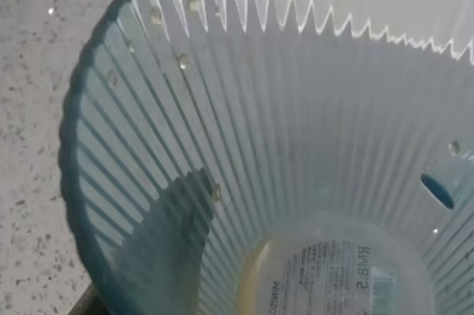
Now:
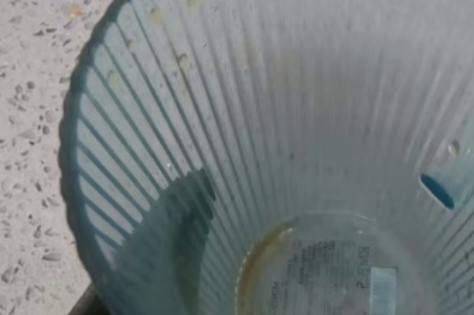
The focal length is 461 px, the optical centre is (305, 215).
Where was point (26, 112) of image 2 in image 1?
[45, 256]
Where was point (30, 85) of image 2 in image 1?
[48, 236]
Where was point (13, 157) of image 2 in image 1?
[37, 290]
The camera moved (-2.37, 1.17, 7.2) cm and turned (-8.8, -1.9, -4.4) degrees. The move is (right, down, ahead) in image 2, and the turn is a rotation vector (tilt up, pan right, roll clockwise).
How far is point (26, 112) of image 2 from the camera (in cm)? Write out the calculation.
Match in image 1: (45, 256)
Lens distortion: small
With the camera's turn undone = (45, 256) rotated by (8.8, 1.9, 4.4) degrees = (65, 166)
Shift in y = 166 - 112 = 54 px
Pixels from centre = 166 - 215 = -49 px
Depth = (focal length * move down - pixels from centre * move ahead) / shift = (461 * 1.17 - (-49) * 7.2) / 54 = (539.37 - (-352.8)) / 54 = 892.17 / 54 = 16.5 cm
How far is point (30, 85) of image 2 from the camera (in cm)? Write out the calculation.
Match in image 1: (48, 236)
Lens distortion: small
With the camera's turn undone = (48, 236) rotated by (8.8, 1.9, 4.4) degrees = (68, 146)
Shift in y = 146 - 85 = 61 px
Pixels from centre = 146 - 215 = -69 px
Depth = (focal length * move down - pixels from centre * move ahead) / shift = (461 * 1.17 - (-69) * 7.2) / 61 = (539.37 - (-496.8)) / 61 = 1036.17 / 61 = 17.0 cm
